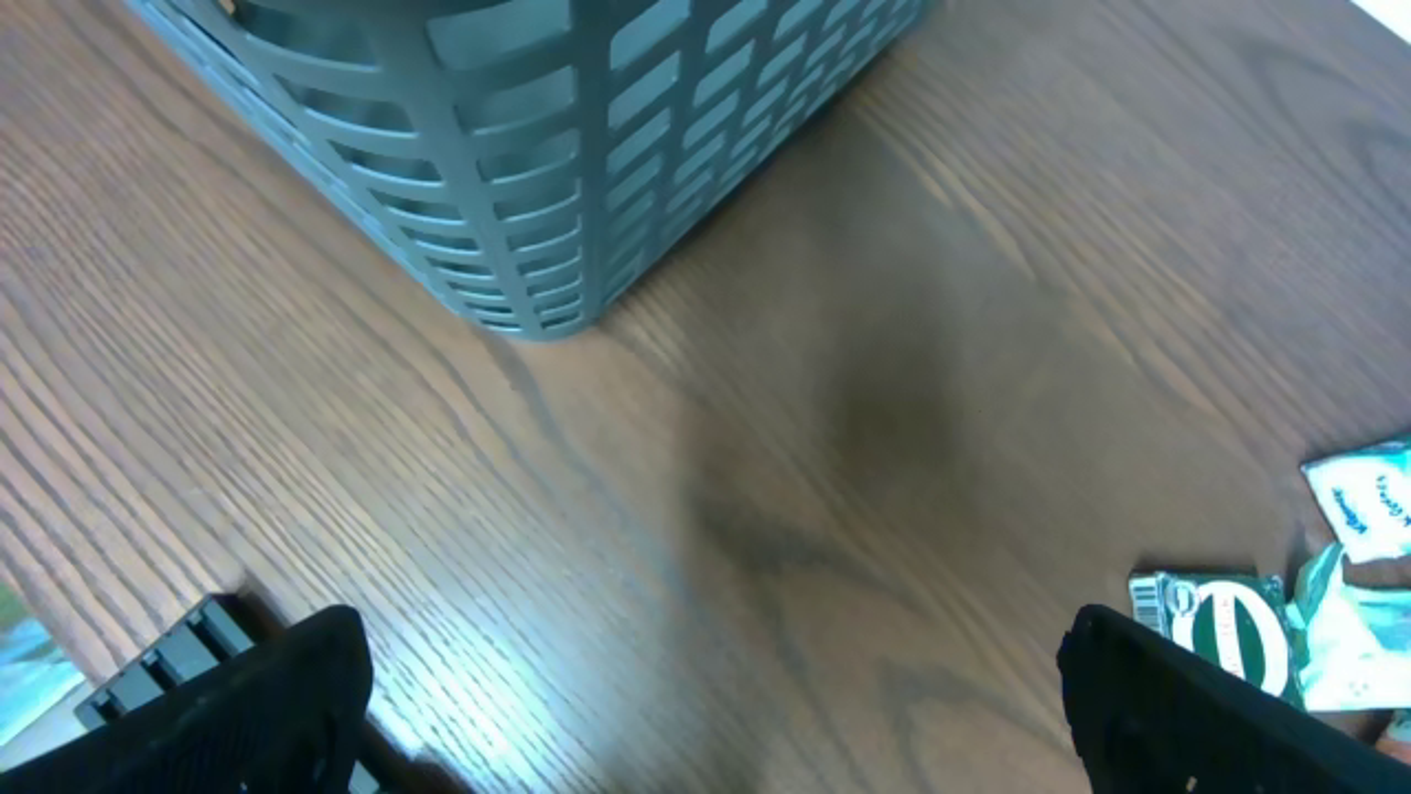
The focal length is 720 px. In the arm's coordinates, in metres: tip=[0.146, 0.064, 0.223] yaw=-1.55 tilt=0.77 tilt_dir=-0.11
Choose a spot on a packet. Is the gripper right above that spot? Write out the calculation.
Packet: pixel (1359, 481)
Where the gripper would land: (636, 632)
Gap right in the image ≈ 0.371 m
Gap up in the image ≈ 0.077 m
Image right, in the arm's axes = (cos(yaw), sin(yaw)) = (cos(-1.55), sin(-1.55)) = (0.021, -1.000)
Image up, in the arm's axes = (-sin(yaw), cos(yaw)) = (1.000, 0.021)
Move = gap right · image right + gap up · image up = 0.371 · (0.021, -1.000) + 0.077 · (1.000, 0.021) = (0.085, -0.369) m
New position = tip + move = (0.146, 0.064) + (0.085, -0.369) = (0.231, -0.305) m
Distance to move = √(0.085² + (-0.369)²) = 0.379 m
Lined up (within 0.02 m)? 0.379 ≥ 0.02, so no
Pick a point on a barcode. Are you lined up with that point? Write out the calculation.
Barcode: pixel (1143, 587)
Where the gripper would land: (636, 632)
Gap right in the image ≈ 0.245 m
Gap up in the image ≈ 0.023 m
Image right, in the arm's axes = (cos(yaw), sin(yaw)) = (cos(-1.55), sin(-1.55)) = (0.021, -1.000)
Image up, in the arm's axes = (-sin(yaw), cos(yaw)) = (1.000, 0.021)
Move = gap right · image right + gap up · image up = 0.245 · (0.021, -1.000) + 0.023 · (1.000, 0.021) = (0.028, -0.245) m
New position = tip + move = (0.146, 0.064) + (0.028, -0.245) = (0.174, -0.181) m
Distance to move = √(0.028² + (-0.245)²) = 0.247 m
Lined up (within 0.02 m)? 0.247 ≥ 0.02, so no
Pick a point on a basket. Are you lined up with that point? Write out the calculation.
Basket: pixel (521, 133)
Where the gripper would land: (636, 632)
Gap right in the image ≈ -0.039 m
Gap up in the image ≈ 0.113 m
Image right, in the arm's axes = (cos(yaw), sin(yaw)) = (cos(-1.55), sin(-1.55)) = (0.021, -1.000)
Image up, in the arm's axes = (-sin(yaw), cos(yaw)) = (1.000, 0.021)
Move = gap right · image right + gap up · image up = -0.039 · (0.021, -1.000) + 0.113 · (1.000, 0.021) = (0.112, 0.041) m
New position = tip + move = (0.146, 0.064) + (0.112, 0.041) = (0.258, 0.105) m
Distance to move = √(0.112² + 0.041²) = 0.119 m
Lined up (within 0.02 m)? 0.119 ≥ 0.02, so no
